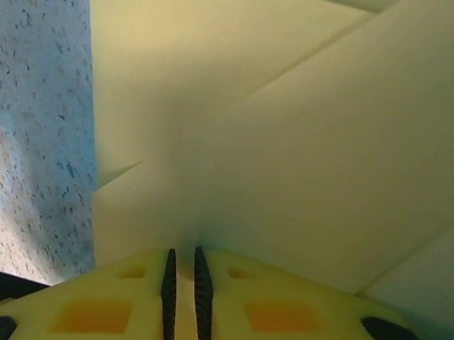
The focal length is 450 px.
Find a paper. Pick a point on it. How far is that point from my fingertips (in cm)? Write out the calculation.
Where the fingertips would meet: pixel (186, 270), depth ≈ 9.3 cm
Paper: pixel (359, 156), depth ≈ 6.1 cm
Ahead = object depth - fingertip depth = 6.1 - 9.3 = -3.2 cm
Right of the fingertips ≈ 2.3 cm
Down from the fingertips ≈ -2.7 cm
Distance = √(ahead² + right² + down²) = √((-3.2)² + 2.3² + (-2.7)²) = 4.8 cm
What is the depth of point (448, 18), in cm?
5.0
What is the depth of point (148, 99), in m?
0.090
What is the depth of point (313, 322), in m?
0.064
